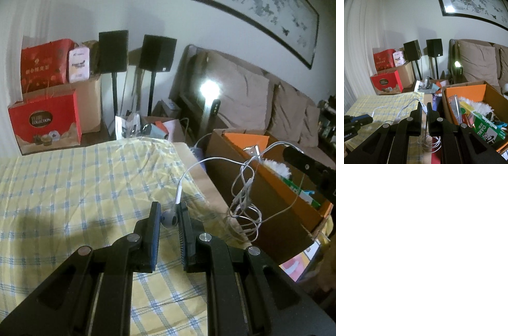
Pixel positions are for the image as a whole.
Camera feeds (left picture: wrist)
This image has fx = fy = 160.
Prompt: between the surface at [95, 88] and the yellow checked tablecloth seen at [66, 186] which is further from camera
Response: the surface at [95, 88]

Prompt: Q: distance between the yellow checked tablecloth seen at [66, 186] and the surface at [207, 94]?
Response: ~64.4 cm

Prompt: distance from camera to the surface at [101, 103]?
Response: ~89.9 cm

